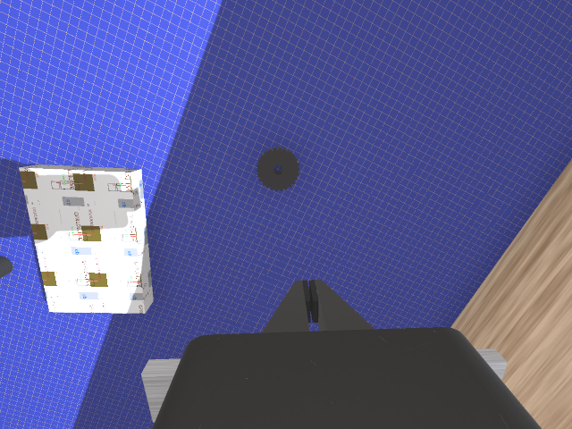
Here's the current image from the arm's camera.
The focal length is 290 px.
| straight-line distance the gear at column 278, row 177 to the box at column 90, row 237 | 198 millimetres |
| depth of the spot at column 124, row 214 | 285 millimetres |
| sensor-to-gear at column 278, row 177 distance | 284 millimetres |
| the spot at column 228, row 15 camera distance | 263 millimetres |
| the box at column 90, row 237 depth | 290 millimetres |
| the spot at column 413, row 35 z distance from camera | 274 millimetres |
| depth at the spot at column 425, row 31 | 274 millimetres |
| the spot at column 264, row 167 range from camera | 280 millimetres |
